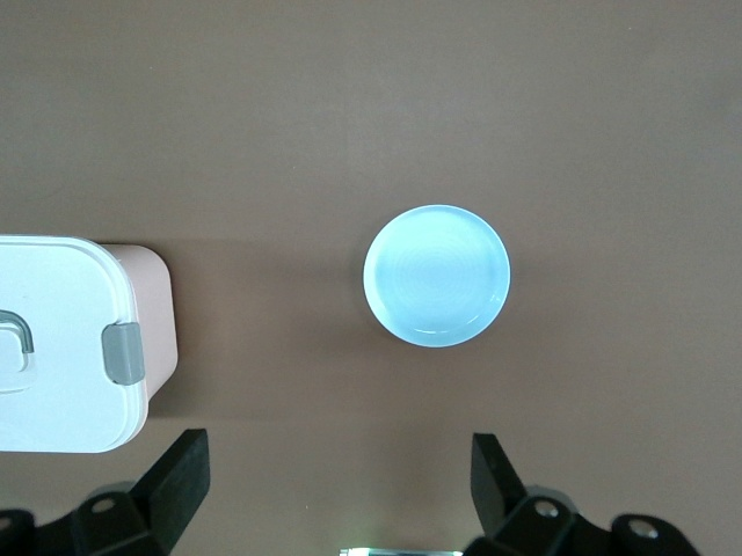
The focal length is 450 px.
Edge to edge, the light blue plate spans 185 mm.
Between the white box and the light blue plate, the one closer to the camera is the white box.
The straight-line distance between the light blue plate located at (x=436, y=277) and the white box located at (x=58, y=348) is 433 mm.
